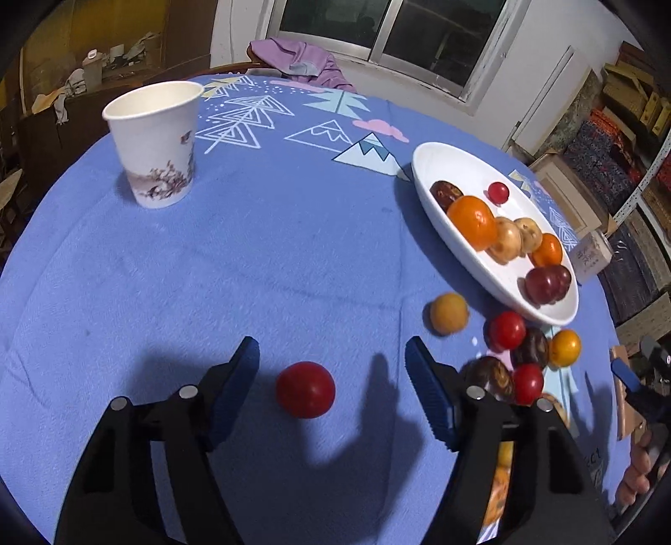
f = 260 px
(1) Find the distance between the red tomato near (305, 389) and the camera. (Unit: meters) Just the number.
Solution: 0.105
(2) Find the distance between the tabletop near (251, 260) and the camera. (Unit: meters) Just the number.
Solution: 0.158
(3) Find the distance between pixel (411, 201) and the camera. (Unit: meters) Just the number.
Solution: 0.240
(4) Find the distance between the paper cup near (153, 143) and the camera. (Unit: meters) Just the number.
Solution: 0.115
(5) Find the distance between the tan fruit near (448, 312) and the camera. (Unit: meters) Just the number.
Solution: 0.148
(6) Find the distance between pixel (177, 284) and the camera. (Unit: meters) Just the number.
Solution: 0.134
